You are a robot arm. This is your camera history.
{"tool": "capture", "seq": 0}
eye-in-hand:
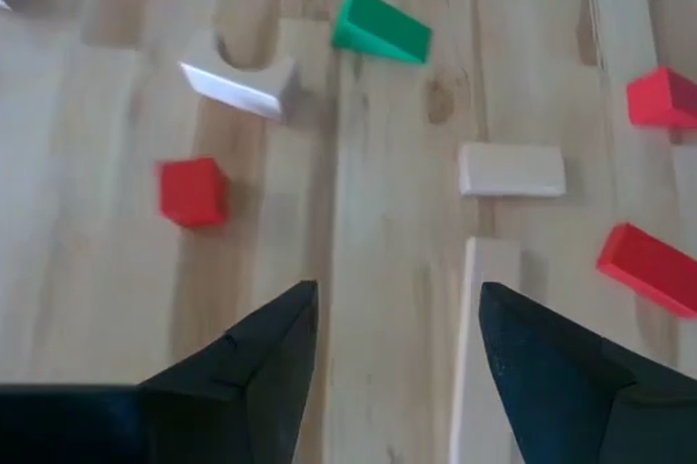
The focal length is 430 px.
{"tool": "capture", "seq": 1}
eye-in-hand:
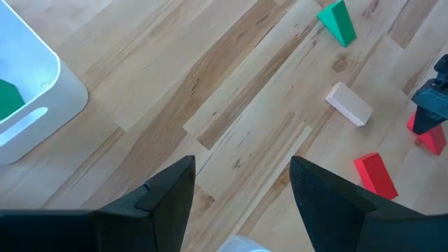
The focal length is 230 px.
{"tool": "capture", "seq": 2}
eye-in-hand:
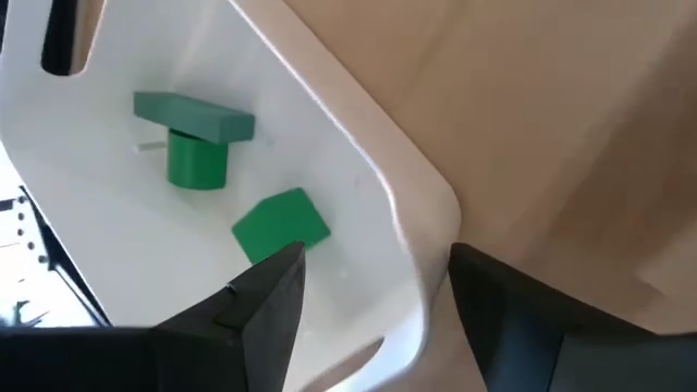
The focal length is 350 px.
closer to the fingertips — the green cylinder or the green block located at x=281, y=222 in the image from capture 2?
The green block
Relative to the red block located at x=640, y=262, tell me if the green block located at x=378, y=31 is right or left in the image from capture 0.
Left
